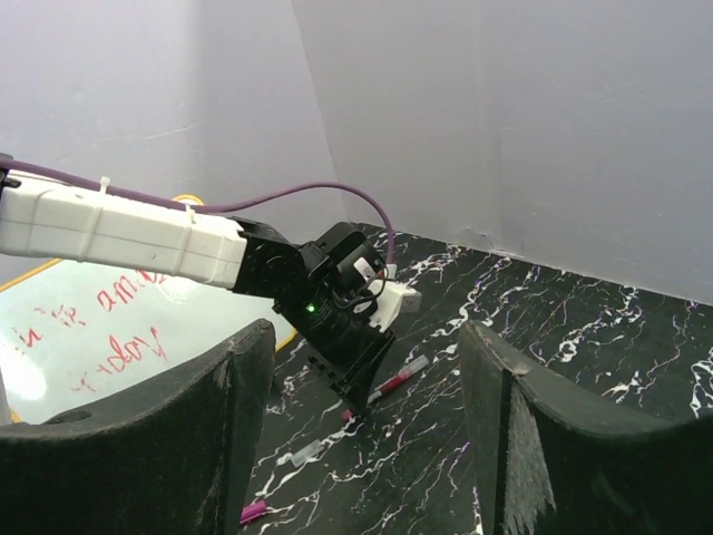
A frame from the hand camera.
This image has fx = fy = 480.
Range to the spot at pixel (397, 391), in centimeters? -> 64.7 cm or so.
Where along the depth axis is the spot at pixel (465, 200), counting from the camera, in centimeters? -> 87.8 cm from the camera.
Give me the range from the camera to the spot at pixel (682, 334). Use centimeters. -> Its depth is about 61.4 cm.
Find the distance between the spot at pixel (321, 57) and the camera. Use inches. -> Its depth is about 37.1 in.
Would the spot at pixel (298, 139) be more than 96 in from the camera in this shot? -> Nope.
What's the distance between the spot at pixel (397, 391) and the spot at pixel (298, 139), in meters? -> I get 0.574 m.
